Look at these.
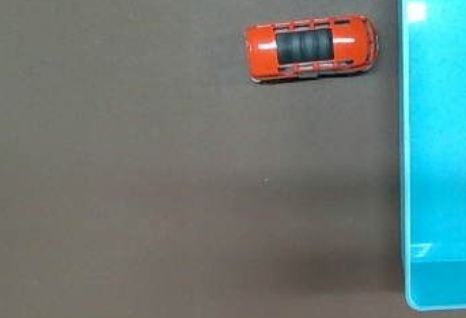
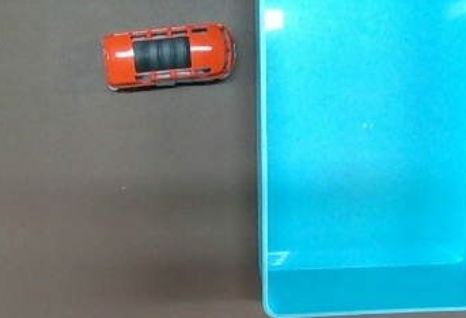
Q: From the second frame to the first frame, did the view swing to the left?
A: Yes.
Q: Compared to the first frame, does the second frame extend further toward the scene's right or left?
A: Right.
